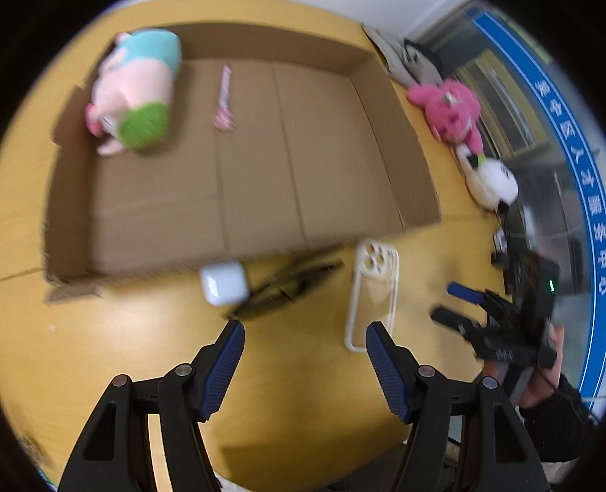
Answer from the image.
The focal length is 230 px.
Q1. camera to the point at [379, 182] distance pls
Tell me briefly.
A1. About 342 mm.

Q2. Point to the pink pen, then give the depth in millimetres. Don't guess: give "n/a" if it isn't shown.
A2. [223, 100], 259 mm

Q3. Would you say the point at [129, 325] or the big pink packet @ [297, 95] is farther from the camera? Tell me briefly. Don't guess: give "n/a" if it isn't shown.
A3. n/a

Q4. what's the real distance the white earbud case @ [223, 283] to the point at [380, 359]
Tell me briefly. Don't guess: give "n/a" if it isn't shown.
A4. Around 181 mm, point to point.

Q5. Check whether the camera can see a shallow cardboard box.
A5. Yes

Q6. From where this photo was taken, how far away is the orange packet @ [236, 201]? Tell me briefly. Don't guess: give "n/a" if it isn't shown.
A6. n/a

